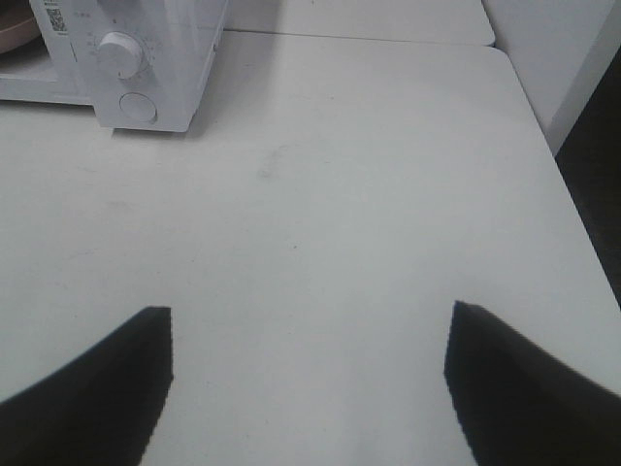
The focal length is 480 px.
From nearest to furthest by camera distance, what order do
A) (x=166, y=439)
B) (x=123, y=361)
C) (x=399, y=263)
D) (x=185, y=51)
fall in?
1. (x=123, y=361)
2. (x=166, y=439)
3. (x=399, y=263)
4. (x=185, y=51)

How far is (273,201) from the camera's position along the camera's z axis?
0.477 m

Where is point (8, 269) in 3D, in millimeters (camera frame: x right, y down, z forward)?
(-254, 46, 412)

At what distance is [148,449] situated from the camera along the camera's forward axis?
32.5 cm

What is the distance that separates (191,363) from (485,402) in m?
0.301

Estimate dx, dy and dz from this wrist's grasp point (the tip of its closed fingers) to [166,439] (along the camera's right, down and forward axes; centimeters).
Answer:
(-9.7, 12.0, 20.9)

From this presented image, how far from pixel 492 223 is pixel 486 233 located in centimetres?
1.6

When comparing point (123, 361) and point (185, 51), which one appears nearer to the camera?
point (123, 361)

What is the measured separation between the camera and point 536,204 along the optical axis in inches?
19.46

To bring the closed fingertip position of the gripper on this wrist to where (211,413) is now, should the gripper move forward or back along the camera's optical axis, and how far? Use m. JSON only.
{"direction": "forward", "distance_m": 0.221}

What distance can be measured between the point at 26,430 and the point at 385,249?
392mm

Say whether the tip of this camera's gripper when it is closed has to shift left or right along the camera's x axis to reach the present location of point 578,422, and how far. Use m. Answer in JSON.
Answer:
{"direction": "right", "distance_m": 0.038}

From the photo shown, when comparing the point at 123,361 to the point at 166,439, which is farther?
the point at 166,439

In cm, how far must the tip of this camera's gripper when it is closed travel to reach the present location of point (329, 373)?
25.9

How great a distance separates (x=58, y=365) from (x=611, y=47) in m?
0.571

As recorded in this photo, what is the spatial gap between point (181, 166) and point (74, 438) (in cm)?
45.1

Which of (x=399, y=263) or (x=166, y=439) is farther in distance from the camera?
(x=399, y=263)

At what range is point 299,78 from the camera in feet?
2.039

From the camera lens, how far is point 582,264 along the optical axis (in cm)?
44.5

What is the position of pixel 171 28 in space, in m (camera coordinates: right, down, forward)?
(-0.123, -0.164, 0.432)

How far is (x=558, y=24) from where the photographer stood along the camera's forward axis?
0.551 meters

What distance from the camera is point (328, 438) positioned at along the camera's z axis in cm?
33.3

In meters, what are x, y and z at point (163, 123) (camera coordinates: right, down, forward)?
(-0.153, -0.094, 0.507)

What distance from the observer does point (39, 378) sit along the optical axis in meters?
0.353

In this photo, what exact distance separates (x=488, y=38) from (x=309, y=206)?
0.428 meters

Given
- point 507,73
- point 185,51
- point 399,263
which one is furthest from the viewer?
point 507,73

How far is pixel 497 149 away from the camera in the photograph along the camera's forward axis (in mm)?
549
